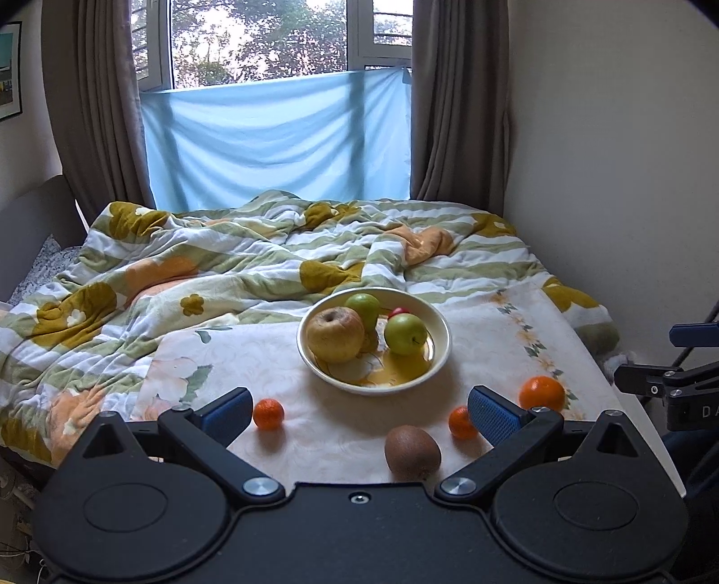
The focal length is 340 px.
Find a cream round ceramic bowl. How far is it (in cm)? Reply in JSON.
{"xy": [390, 298], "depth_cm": 49.9}
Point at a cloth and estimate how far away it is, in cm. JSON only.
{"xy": [460, 39], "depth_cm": 99.1}
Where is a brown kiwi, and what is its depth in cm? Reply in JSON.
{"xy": [413, 455], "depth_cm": 28.8}
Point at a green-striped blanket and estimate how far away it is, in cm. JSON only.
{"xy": [148, 274], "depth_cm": 84.3}
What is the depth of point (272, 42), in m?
1.096
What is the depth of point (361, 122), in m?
1.390
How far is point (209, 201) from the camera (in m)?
1.486
